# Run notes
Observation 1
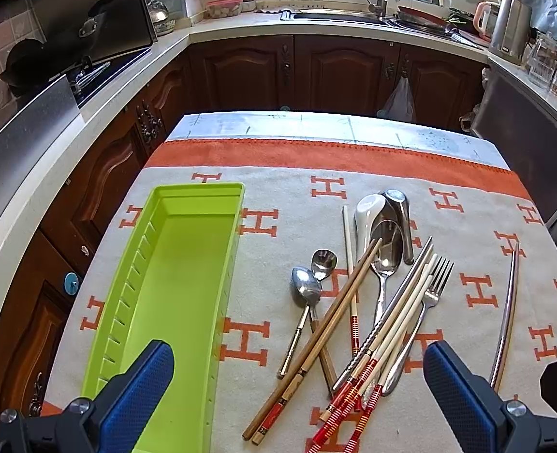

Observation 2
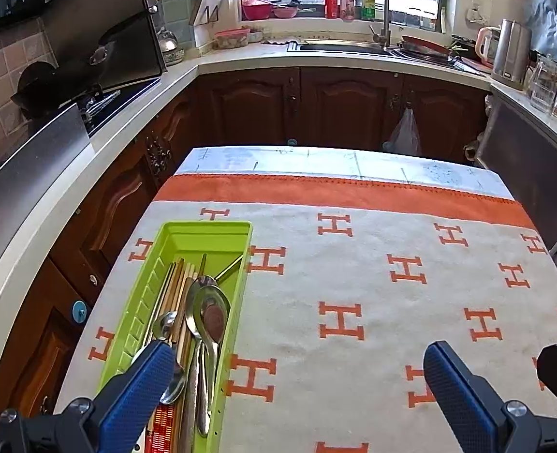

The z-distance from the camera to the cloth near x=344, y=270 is 347 millimeters.
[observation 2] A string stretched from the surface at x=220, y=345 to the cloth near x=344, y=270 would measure 169 millimeters.
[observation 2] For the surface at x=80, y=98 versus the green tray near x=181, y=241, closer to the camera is the green tray near x=181, y=241.
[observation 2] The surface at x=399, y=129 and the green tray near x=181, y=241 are 928 millimeters apart.
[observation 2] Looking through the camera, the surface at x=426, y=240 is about 376 millimeters away.
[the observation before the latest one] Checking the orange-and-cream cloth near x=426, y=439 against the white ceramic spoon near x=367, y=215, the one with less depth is the orange-and-cream cloth.
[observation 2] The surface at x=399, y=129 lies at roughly 1000 millimeters from the camera.
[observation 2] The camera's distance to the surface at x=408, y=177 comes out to 499 millimeters.
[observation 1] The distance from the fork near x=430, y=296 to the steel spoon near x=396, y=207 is 117 millimeters.
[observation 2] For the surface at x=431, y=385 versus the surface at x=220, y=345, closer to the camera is the surface at x=431, y=385.
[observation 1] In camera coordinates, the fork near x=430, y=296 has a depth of 277 millimeters.
